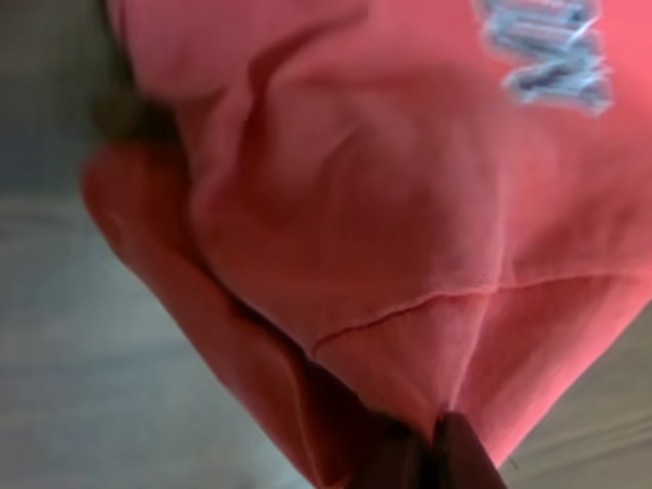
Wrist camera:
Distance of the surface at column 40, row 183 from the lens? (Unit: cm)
21.4
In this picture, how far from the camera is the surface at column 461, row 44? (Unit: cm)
19.4
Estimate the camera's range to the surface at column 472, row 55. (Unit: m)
0.197
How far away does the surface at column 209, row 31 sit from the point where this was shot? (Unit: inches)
7.4
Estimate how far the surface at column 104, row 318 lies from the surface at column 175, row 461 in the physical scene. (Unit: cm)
8.7
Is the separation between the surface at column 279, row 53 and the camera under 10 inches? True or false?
true
